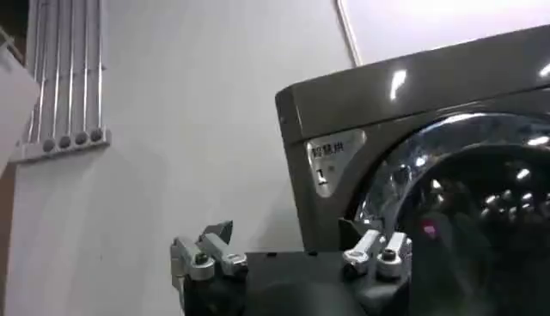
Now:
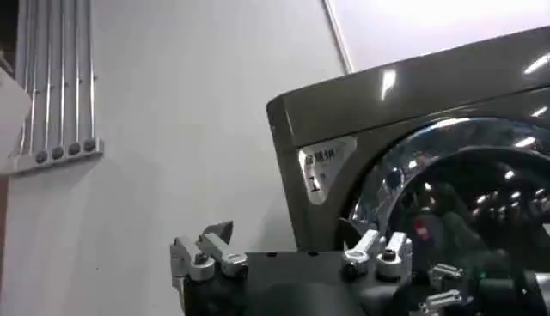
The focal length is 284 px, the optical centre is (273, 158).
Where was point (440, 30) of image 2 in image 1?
[452, 27]
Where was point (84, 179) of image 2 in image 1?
[90, 169]
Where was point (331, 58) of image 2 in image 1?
[340, 57]
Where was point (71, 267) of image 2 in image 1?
[76, 255]
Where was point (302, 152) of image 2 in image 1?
[310, 144]
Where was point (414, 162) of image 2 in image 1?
[424, 158]
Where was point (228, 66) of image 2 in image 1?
[236, 59]
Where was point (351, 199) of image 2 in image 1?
[359, 194]
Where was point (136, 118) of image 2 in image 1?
[143, 109]
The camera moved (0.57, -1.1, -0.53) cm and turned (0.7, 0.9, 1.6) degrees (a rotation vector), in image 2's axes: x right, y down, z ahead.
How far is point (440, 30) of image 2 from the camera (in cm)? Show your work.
In image 1: (452, 27)
Lens distortion: small
With the camera's turn undone = (452, 27) rotated by (-0.7, -0.9, -1.6) degrees = (441, 28)
Shift in y = 28 − 30 = -2 px, too small to triangulate
Estimated depth ≈ 148.9 cm
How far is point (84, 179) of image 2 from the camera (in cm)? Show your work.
In image 1: (90, 169)
Lens distortion: small
With the camera's turn undone = (90, 169) rotated by (-0.7, -0.9, -1.6) degrees = (84, 178)
Shift in y = 178 − 179 = -1 px, too small to triangulate
Estimated depth ≈ 154.5 cm
